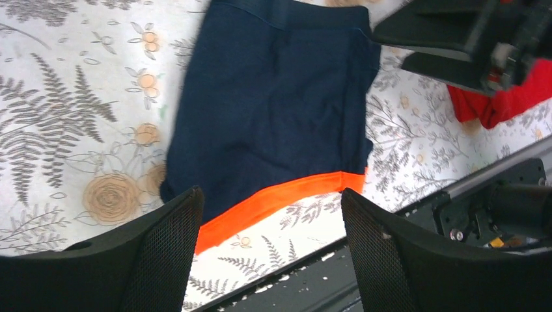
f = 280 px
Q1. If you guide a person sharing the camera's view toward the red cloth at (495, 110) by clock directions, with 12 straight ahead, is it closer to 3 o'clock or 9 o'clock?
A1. 3 o'clock.

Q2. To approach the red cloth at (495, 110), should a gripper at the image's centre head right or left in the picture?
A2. Right.

